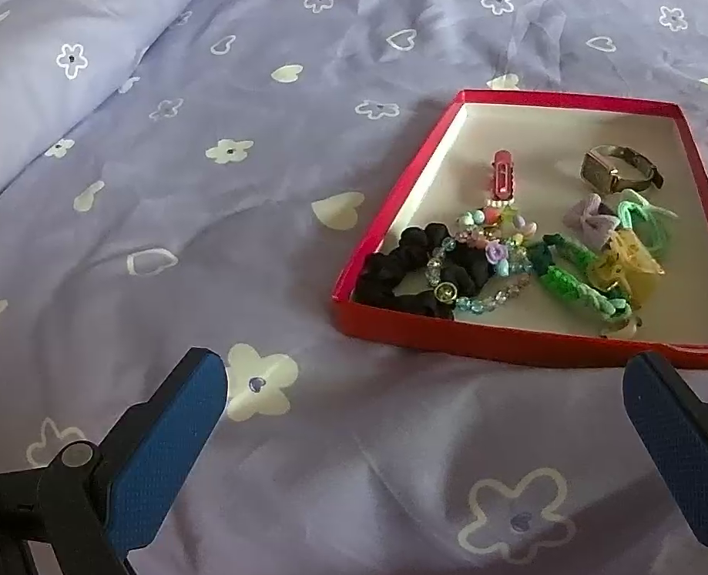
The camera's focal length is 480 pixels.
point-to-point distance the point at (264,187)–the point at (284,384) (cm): 18.7
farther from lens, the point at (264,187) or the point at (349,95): point at (349,95)
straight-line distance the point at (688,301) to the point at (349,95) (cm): 37.0
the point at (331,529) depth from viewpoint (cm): 16.8
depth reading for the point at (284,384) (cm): 22.8
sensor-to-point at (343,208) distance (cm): 33.0
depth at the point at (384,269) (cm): 26.9
